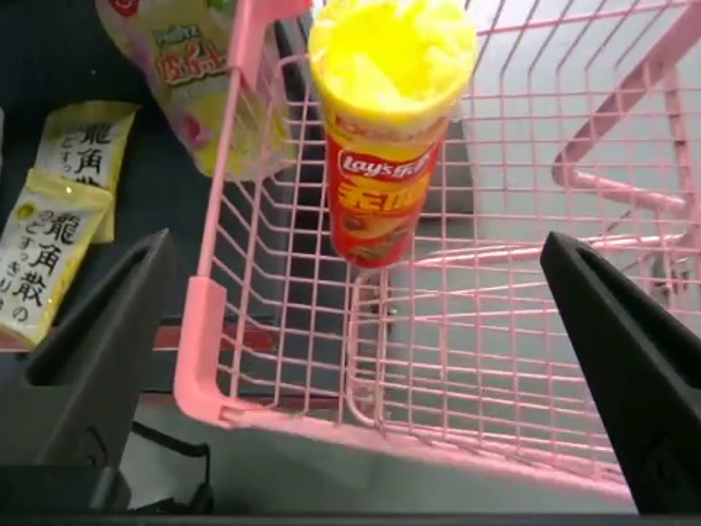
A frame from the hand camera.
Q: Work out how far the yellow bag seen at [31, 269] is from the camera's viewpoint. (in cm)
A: 54.1
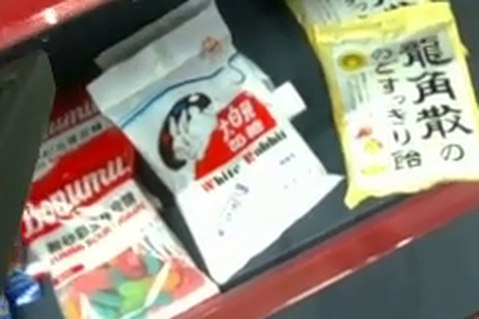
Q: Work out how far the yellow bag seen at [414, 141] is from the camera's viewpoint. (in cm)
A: 56.2
